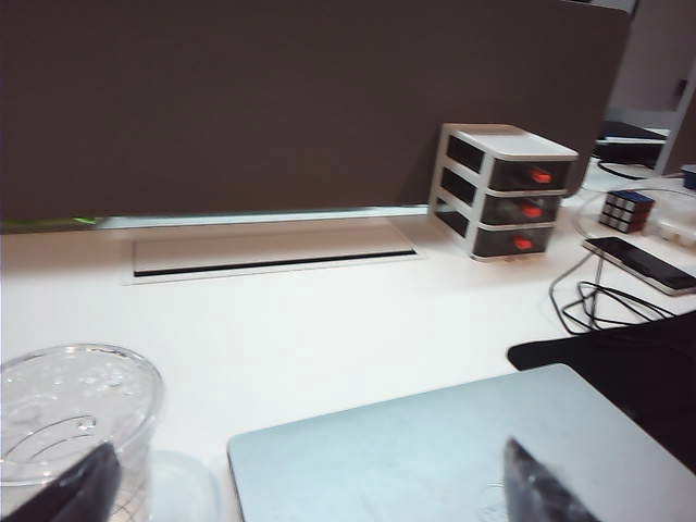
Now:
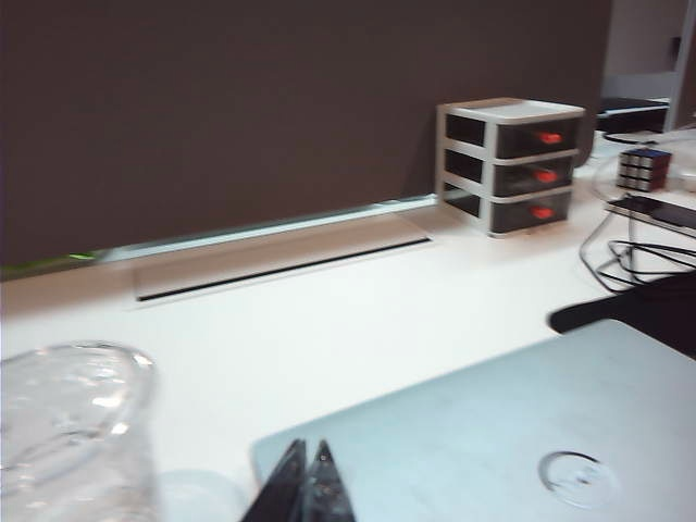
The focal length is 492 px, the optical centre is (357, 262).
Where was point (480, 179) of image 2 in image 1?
[471, 203]
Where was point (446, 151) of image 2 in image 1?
[444, 169]
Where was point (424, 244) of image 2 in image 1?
[409, 256]
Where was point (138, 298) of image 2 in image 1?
[135, 273]
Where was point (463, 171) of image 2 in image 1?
[457, 191]
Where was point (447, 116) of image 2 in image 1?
[450, 137]
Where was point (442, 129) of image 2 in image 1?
[443, 147]
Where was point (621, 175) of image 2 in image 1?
[604, 213]
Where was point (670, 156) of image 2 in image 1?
[653, 202]
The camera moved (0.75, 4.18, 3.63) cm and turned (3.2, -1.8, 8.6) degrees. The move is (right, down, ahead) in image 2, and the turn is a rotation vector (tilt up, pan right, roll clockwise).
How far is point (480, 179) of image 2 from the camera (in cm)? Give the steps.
Match in image 1: (471, 203)
Lens distortion: small
Without the rotation = (471, 203) rotated by (-3.2, 1.8, -8.6) degrees = (479, 213)
Shift in y = 213 - 179 = 34 px
Pixels from centre = 213 - 262 = -49 px
Depth = (focal length · move down - pixels from centre · move ahead) / shift = (492 · 4.18 - (-49) · 3.63) / 34 = (2056.56 - (-177.87)) / 34 = 2234.43 / 34 = 65.7 cm
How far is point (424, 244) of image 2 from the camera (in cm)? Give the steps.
Match in image 1: (409, 256)
Lens distortion: small
Without the rotation = (409, 256) rotated by (-3.2, 1.8, -8.6) degrees = (425, 275)
Shift in y = 275 - 244 = 31 px
Pixels from centre = 275 - 262 = 13 px
Depth = (focal length · move down - pixels from centre · move ahead) / shift = (492 · 4.18 - 13 · 3.63) / 31 = (2056.56 - 47.19) / 31 = 2009.37 / 31 = 64.8 cm
